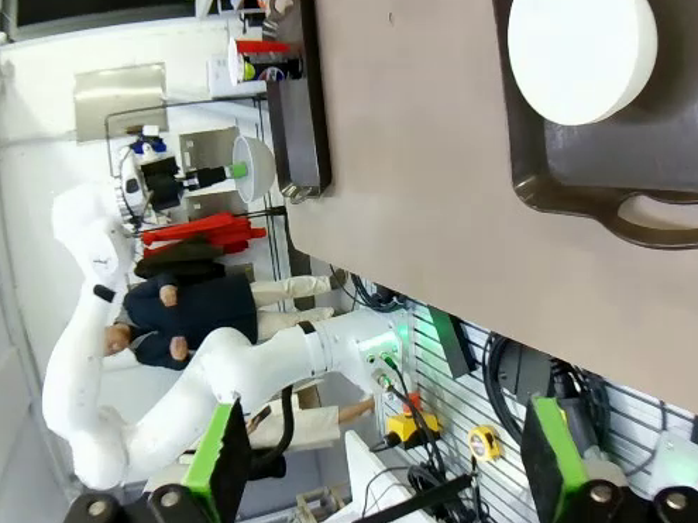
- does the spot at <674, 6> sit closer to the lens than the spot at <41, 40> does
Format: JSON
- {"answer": true}
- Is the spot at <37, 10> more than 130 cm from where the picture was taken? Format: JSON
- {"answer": true}
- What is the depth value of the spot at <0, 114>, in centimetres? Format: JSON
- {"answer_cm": 308.1}
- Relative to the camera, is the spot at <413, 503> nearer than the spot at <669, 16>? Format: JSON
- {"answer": false}
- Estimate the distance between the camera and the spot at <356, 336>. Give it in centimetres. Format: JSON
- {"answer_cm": 100.2}
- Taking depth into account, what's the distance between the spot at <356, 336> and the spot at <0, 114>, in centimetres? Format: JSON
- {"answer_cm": 355.8}
